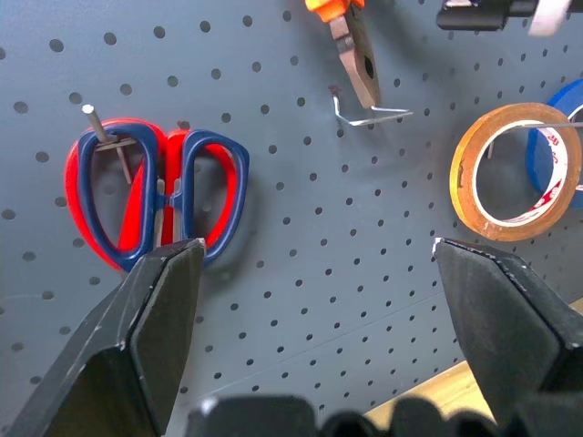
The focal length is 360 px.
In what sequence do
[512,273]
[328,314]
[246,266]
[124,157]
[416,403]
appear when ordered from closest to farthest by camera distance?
[416,403] → [512,273] → [124,157] → [246,266] → [328,314]

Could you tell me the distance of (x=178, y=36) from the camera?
0.620ft

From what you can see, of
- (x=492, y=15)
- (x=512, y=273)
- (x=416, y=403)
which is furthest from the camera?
(x=492, y=15)

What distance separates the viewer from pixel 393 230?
0.279 meters

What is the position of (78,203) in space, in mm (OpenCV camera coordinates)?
(-108, -9, 182)

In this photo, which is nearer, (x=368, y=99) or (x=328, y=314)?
(x=368, y=99)

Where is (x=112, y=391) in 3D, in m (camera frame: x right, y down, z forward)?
(-0.031, 0.030, 0.062)

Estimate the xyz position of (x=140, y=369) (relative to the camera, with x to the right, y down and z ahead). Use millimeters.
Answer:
(-27, 27, 64)

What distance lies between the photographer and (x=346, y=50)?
0.199 metres

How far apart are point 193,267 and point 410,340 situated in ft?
0.916

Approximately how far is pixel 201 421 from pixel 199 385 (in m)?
0.232

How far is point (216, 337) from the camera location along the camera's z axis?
9.77 inches

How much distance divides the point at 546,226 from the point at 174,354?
31.9cm

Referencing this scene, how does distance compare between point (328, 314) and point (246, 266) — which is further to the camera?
point (328, 314)

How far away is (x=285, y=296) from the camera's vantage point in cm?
26.0

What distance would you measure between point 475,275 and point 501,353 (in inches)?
0.73

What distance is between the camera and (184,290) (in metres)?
0.087

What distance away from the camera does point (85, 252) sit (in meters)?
0.200

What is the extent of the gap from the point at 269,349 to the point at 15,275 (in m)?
0.166

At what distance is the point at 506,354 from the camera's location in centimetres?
7.4

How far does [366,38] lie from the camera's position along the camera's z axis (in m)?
0.213

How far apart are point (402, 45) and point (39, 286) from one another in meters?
0.267

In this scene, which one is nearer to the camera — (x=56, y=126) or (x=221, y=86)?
(x=56, y=126)
